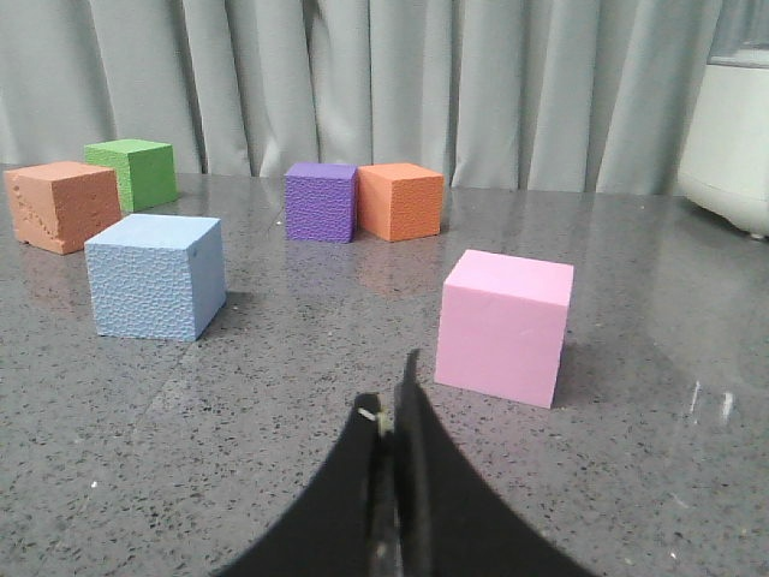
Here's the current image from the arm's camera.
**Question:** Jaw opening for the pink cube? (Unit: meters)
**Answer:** 0.06 metres.

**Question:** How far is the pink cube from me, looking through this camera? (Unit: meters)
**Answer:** 0.30 metres.

